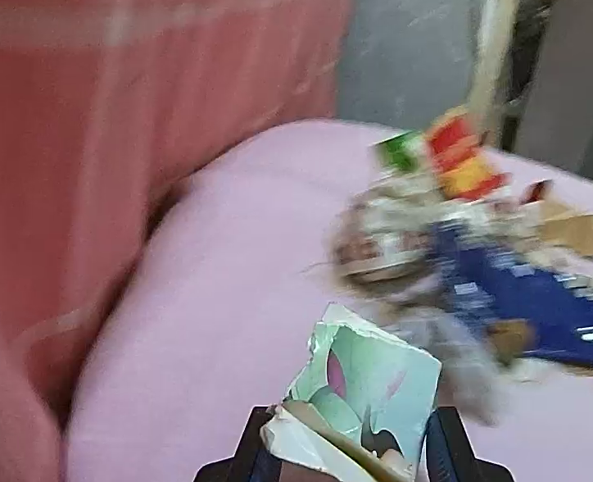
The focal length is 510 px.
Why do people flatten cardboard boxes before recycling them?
Flattened boxes take up much less room in the bin.
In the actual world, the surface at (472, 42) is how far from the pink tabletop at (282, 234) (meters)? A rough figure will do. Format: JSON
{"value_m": 0.61}
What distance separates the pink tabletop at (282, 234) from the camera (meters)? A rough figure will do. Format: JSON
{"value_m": 0.23}
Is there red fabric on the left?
Yes, on the left side.
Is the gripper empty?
No, it's holding something.
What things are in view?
A torn pale green carton piece, dark gripper jaws, a pile of crumpled wrappers, a pink surface, and red fabric.
